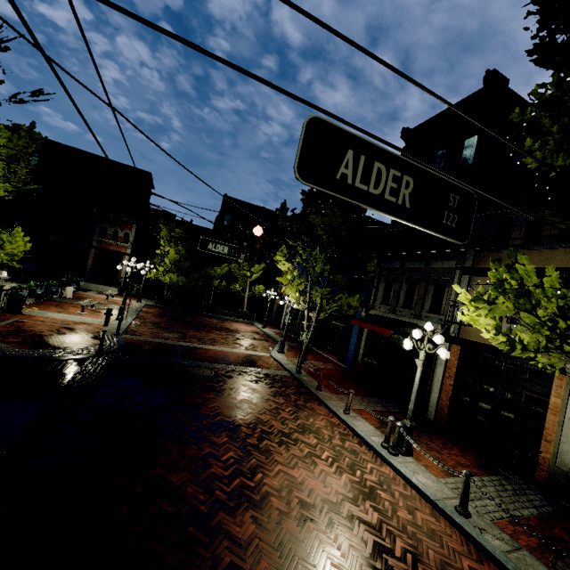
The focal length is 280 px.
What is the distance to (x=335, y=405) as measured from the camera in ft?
34.1

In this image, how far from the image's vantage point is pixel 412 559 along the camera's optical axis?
15.2 ft

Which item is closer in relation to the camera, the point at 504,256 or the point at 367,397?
the point at 504,256

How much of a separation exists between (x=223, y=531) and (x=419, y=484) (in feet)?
15.2

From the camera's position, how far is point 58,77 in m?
2.27

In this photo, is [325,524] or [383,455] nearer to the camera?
[325,524]

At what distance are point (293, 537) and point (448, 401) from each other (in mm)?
8906

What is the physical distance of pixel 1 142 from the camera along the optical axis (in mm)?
8695

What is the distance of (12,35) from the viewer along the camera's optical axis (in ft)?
258

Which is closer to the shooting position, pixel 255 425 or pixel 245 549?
pixel 245 549

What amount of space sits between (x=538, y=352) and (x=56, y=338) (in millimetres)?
14627

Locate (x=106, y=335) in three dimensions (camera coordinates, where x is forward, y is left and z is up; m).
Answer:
(12.84, 8.04, -2.27)

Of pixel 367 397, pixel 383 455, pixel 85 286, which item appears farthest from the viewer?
pixel 85 286

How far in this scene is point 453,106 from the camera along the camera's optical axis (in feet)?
7.86

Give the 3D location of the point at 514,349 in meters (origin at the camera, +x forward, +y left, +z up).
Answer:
(4.91, -3.95, -1.11)

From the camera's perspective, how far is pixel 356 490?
20.0 feet

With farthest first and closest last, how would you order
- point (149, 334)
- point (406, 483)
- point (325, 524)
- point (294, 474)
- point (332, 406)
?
point (149, 334)
point (332, 406)
point (406, 483)
point (294, 474)
point (325, 524)

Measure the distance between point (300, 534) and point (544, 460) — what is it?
759 cm

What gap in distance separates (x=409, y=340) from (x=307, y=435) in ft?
12.7

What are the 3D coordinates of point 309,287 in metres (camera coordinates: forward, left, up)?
(16.45, -1.41, -0.13)

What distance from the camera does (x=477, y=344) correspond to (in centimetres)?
1025

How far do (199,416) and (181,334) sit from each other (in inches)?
389

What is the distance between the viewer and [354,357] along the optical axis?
16.5 meters
